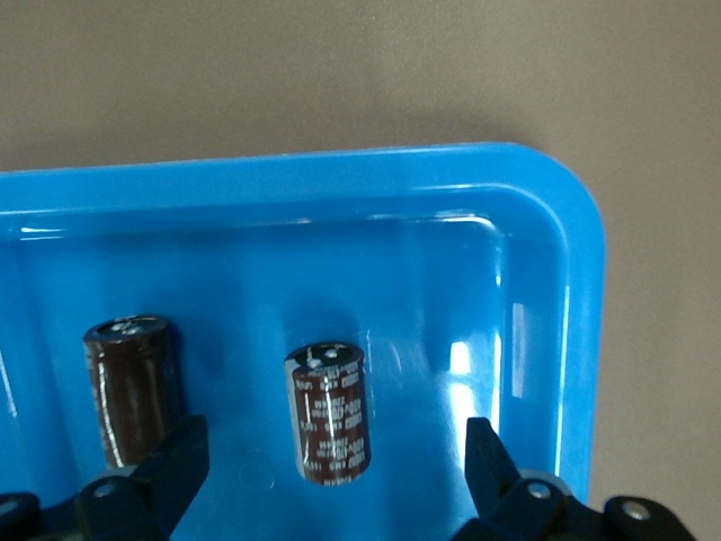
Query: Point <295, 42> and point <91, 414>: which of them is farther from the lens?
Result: point <91, 414>
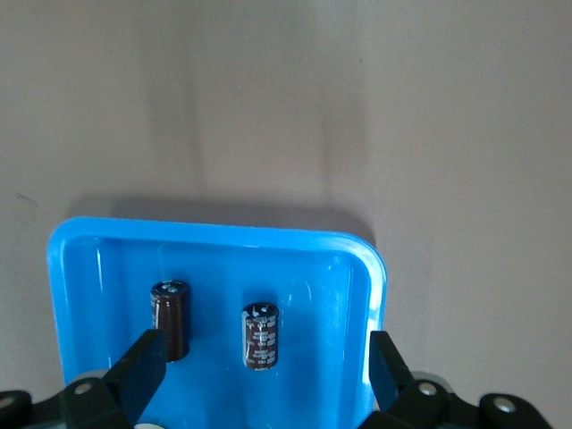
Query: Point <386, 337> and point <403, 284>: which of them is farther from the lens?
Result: point <403, 284>
